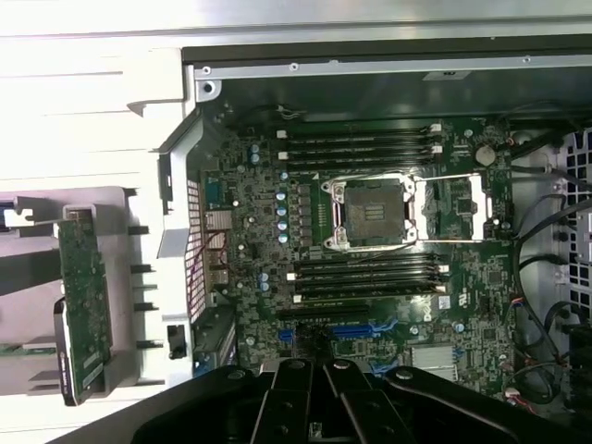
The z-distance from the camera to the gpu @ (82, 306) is 311 mm.
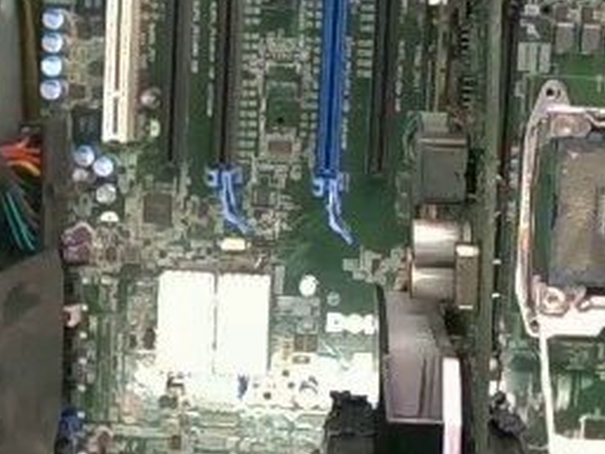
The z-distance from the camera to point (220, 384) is 385 mm.
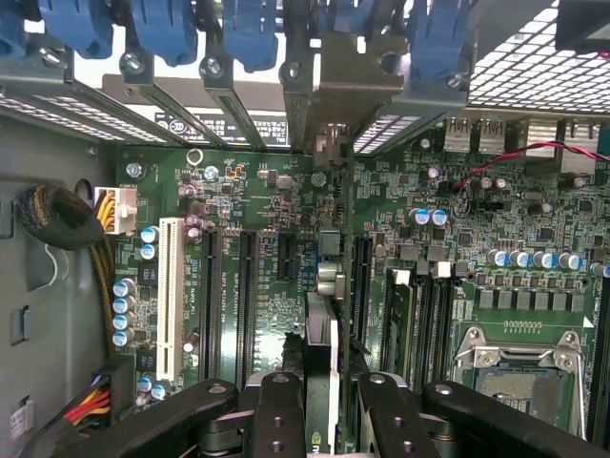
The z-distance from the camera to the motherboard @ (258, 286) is 208 mm.
